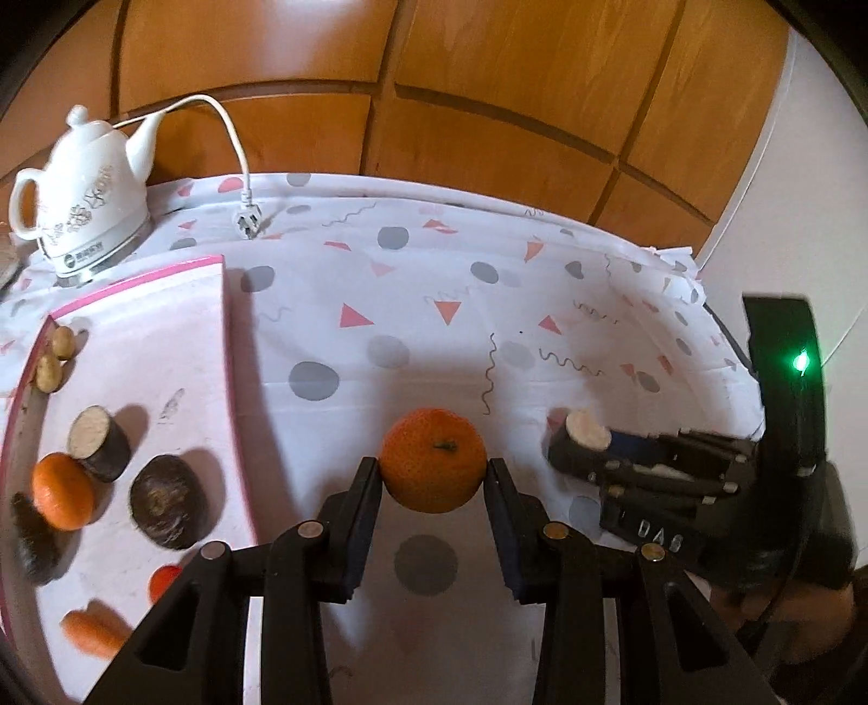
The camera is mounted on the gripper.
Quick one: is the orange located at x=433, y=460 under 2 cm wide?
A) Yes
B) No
B
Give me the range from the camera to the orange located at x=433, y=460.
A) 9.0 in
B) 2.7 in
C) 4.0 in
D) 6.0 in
C
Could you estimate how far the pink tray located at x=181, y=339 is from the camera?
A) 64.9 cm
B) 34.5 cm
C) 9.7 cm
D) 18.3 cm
D
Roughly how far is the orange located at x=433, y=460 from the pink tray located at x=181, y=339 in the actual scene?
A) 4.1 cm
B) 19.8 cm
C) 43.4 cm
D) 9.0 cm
B
